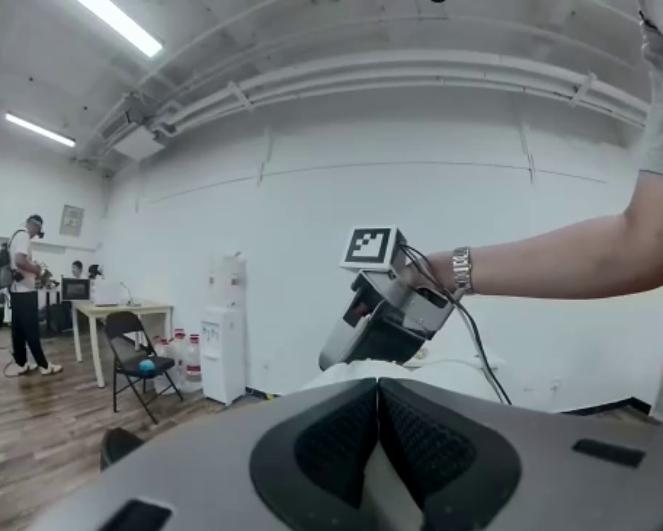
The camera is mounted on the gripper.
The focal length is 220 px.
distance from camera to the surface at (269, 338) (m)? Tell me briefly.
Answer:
The surface at (269, 338) sits about 1.9 metres away.
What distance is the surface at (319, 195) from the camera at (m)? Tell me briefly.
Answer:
Looks like 1.9 metres.
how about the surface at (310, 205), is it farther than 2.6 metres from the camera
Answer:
No.
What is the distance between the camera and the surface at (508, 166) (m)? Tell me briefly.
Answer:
1.4 metres, roughly.
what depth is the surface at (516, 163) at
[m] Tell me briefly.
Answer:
It's about 1.3 metres away.
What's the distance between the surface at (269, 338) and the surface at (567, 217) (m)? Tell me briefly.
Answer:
About 2.8 metres apart.
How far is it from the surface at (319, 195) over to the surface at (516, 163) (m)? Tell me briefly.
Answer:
That's roughly 1.7 metres.
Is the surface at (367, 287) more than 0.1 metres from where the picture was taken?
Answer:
Yes.
